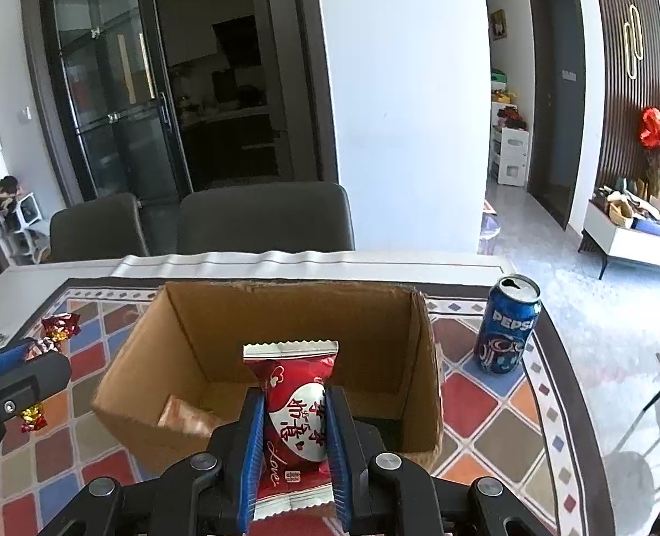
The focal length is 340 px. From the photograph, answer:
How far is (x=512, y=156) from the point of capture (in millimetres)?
2910

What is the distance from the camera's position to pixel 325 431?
100 mm

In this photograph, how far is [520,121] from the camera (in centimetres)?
277.9

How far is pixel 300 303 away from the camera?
0.940 ft

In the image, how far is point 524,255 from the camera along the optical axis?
6.496 ft

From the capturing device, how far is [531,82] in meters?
2.47

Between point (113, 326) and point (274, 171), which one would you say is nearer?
point (113, 326)

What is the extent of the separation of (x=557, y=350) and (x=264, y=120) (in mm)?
3211

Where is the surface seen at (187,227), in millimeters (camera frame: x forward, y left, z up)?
(677, 300, 91)

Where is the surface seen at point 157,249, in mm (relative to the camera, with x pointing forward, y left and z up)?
(1782, 980, 123)

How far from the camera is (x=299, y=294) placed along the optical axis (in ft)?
0.92

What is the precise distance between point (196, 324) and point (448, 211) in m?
1.23

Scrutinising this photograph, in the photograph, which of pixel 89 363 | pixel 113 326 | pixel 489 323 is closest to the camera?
pixel 489 323

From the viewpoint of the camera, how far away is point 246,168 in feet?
10.84

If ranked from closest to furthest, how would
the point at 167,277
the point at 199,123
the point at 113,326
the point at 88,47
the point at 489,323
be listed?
the point at 489,323
the point at 113,326
the point at 167,277
the point at 88,47
the point at 199,123

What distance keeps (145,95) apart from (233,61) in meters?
2.01

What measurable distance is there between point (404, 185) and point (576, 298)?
1244 millimetres

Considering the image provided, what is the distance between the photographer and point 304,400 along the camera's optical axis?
0.10 m

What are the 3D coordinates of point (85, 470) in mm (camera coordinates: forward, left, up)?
(260, 274, -224)

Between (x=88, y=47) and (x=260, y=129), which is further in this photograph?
(x=260, y=129)

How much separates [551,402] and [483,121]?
3.667 ft

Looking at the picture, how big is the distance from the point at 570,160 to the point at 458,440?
9.445 feet

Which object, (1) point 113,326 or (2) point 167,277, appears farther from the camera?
(2) point 167,277
